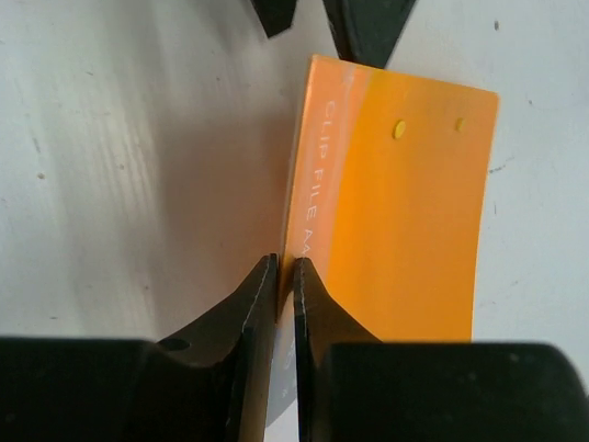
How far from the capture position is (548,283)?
398mm

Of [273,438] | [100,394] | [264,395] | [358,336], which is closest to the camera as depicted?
[100,394]

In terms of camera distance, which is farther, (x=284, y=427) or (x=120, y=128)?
(x=284, y=427)

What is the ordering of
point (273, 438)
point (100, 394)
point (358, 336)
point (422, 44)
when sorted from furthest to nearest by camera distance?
point (422, 44)
point (273, 438)
point (358, 336)
point (100, 394)

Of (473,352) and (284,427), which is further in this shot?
(284,427)

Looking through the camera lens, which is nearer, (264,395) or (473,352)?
(473,352)

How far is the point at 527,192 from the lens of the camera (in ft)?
1.202

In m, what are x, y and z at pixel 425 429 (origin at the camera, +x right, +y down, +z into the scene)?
(0.009, 0.014, 0.029)

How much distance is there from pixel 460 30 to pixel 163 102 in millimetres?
222

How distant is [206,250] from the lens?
0.777 feet

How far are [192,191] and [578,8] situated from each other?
0.381 metres

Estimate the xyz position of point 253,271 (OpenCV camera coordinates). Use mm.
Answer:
(-12, 15, 129)

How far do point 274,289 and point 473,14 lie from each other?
0.284 metres

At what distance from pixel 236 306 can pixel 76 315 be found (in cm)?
14.5

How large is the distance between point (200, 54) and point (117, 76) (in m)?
0.043

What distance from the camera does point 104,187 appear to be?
0.685 ft

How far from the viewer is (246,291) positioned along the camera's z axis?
0.362 feet

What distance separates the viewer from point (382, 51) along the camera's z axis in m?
0.143

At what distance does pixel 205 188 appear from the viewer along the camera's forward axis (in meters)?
0.233

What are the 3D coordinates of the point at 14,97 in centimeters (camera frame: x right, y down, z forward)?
(-12.2, -5.4, 18.8)

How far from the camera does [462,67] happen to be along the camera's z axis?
31.4cm

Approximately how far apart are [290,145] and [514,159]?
0.213 m

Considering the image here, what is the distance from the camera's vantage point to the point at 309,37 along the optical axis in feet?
0.828
